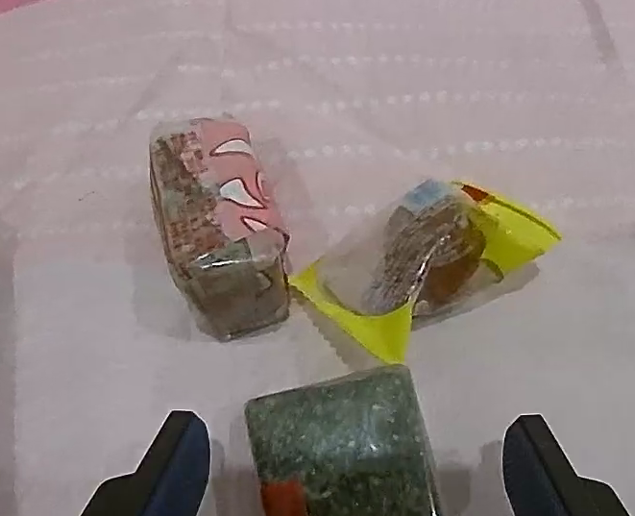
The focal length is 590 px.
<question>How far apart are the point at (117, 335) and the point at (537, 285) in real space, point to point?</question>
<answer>About 115 mm.</answer>
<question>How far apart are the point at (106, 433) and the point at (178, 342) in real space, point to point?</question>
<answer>About 31 mm.</answer>
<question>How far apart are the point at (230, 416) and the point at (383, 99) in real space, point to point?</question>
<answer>About 108 mm.</answer>
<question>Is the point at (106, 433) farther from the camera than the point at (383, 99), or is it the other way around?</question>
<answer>The farther one is the point at (383, 99).</answer>
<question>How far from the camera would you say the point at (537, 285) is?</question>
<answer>It's roughly 153 mm from the lens.</answer>
